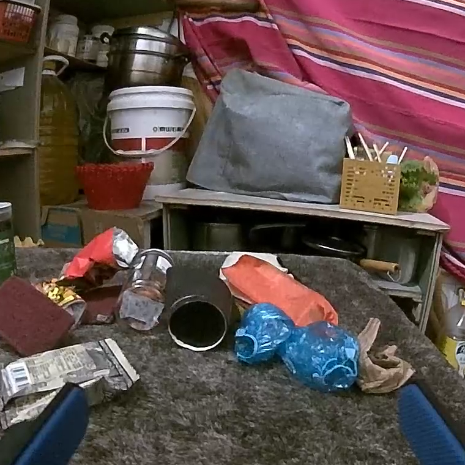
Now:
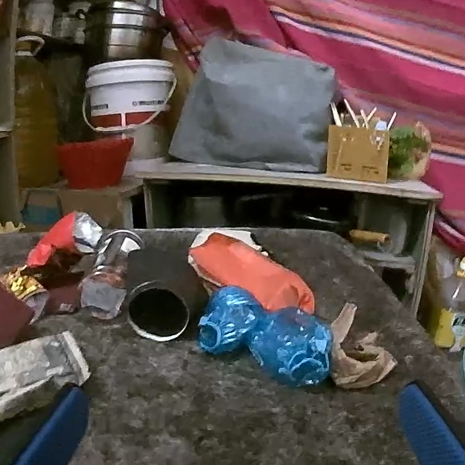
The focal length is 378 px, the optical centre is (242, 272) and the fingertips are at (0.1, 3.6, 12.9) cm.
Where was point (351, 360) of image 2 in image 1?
[376, 366]
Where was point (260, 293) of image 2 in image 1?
[289, 311]
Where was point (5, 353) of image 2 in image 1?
[49, 356]
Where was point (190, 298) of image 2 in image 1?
[227, 313]
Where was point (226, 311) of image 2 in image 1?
[261, 324]
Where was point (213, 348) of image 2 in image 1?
[249, 357]
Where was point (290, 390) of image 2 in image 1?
[322, 395]
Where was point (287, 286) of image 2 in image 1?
[313, 304]
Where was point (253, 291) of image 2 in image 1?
[283, 308]
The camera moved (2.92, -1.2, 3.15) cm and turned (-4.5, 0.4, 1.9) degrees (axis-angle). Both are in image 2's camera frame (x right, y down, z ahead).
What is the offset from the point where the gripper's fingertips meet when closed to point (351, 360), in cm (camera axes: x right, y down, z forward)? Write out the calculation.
Same point in image 1: (376, 366)
Lens distortion: too large to triangulate
Depth by eye ≈ 24.7 cm
Right of the camera ≈ 7.5 cm
Down from the camera ≈ 6.0 cm
From the fingertips = (right, down, depth) − fingertips = (7.5, 6.0, 24.7) − (0.1, 3.6, 12.9) = (7.4, 2.4, 11.8) cm
Between the fingers? no
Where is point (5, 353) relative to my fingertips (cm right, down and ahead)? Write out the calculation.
Same point in image 1: (49, 356)
Lens distortion: too large to triangulate
Depth by eye ≈ 26.3 cm
Right of the camera ≈ -19.5 cm
Down from the camera ≈ 6.7 cm
From the fingertips = (right, down, depth) − fingertips = (-19.5, 6.7, 26.3) − (0.1, 3.6, 12.9) = (-19.6, 3.1, 13.4) cm
Between the fingers? no
